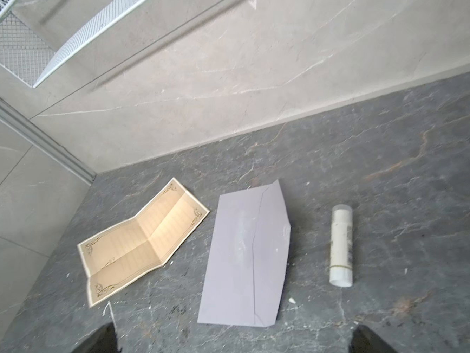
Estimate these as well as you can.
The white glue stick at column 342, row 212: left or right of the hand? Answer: right
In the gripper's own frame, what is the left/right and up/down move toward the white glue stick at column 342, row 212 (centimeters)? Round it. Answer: right: 15 / down: 7
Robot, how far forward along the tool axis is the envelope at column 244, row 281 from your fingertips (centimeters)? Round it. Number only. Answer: 20
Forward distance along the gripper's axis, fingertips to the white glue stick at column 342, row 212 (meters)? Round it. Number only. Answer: 0.21
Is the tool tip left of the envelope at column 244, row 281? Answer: yes
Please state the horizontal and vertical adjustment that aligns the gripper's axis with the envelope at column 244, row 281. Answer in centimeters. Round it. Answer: right: 2 / down: 17
